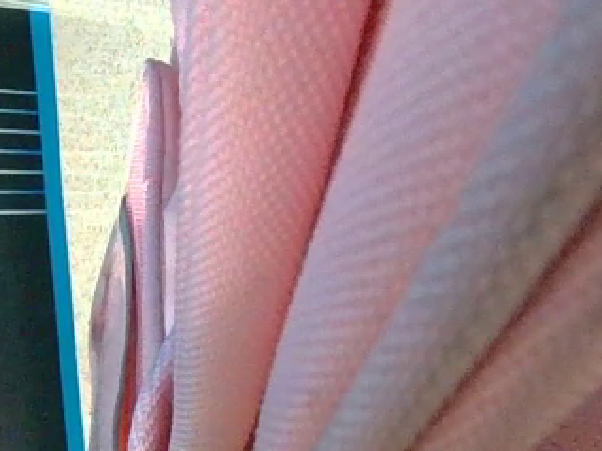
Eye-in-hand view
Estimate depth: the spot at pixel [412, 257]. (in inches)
Looks like 2.3 inches.
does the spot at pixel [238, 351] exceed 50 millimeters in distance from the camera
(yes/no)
Yes
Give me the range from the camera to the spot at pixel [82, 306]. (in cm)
Looks like 57.4 centimeters.
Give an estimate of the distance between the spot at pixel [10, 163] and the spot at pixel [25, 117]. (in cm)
Around 4.5 centimeters.
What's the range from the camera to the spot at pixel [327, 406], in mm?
Roughly 62 millimeters from the viewpoint.
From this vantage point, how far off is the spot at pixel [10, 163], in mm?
653 millimeters, roughly.
